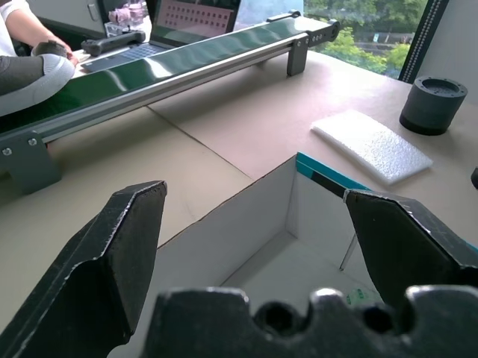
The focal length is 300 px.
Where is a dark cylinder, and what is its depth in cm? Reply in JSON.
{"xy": [432, 104], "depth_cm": 39.6}
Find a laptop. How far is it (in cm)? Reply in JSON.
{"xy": [187, 22], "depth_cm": 82.3}
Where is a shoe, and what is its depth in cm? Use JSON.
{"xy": [34, 78], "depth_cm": 31.1}
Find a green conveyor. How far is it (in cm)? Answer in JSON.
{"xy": [172, 71], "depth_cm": 40.8}
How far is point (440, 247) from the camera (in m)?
0.061
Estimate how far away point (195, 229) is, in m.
0.187
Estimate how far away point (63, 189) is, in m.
0.339
